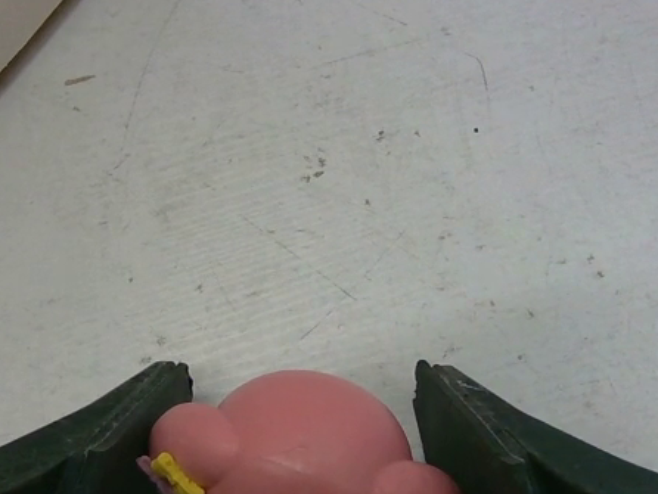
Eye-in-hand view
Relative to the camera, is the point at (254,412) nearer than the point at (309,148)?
yes

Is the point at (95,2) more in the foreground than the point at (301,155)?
no

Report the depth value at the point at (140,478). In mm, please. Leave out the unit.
79

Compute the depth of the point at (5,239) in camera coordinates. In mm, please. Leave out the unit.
192

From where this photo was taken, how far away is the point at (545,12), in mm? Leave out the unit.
224

